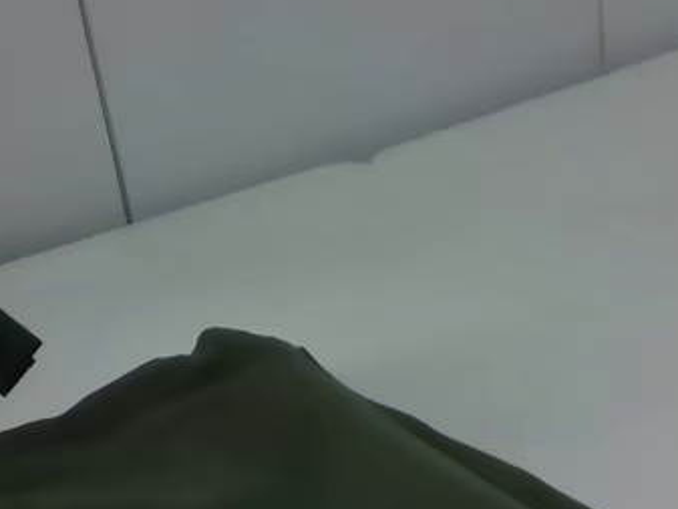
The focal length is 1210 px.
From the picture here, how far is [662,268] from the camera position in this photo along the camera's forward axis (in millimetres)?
571

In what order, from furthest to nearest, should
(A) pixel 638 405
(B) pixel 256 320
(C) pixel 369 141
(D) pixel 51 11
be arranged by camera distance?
(C) pixel 369 141 > (D) pixel 51 11 > (B) pixel 256 320 > (A) pixel 638 405

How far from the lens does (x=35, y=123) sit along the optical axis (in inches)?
28.95

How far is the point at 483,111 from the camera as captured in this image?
35.02 inches

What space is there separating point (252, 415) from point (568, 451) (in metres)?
0.122

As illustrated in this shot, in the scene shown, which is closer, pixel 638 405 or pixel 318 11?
pixel 638 405

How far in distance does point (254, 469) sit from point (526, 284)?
0.198m

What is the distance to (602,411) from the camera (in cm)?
45.4

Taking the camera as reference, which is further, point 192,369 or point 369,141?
point 369,141

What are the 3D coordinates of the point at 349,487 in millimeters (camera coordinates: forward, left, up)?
(414, -3, -79)

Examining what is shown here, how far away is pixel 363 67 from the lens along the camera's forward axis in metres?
0.835

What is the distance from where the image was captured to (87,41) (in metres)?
0.738

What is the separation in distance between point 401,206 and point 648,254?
0.169 meters

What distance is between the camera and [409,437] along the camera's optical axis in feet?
1.444

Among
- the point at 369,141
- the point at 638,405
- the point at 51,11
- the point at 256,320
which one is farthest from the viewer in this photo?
the point at 369,141

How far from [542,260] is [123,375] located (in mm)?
210

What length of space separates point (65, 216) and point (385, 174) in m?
0.205

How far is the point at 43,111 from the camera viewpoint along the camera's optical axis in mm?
736

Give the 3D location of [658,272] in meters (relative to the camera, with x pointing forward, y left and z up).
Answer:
(0.567, -0.143, -0.009)

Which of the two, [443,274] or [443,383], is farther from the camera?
[443,274]

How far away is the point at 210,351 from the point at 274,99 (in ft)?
1.105

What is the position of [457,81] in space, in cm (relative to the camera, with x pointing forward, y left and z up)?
(87.4, -8.3, 12.2)

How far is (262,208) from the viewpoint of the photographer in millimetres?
754
